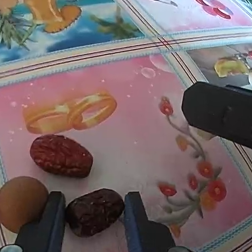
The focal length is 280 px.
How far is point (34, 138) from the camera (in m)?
0.14
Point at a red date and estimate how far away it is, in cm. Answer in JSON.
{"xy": [61, 156], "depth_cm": 12.2}
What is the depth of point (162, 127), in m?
0.15
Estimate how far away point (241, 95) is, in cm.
8.3
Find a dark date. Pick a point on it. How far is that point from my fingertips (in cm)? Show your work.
Where the fingertips would meet: pixel (92, 204), depth ~ 13.1 cm
Dark date: pixel (94, 211), depth ~ 11.0 cm
Forward = object depth - fingertip depth = 11.0 - 13.1 = -2.1 cm
Right of the fingertips ~ 0.1 cm
Down from the fingertips ~ -0.2 cm
Distance = sqrt(forward**2 + right**2 + down**2) = sqrt((-2.1)**2 + 0.1**2 + (-0.2)**2) = 2.1 cm
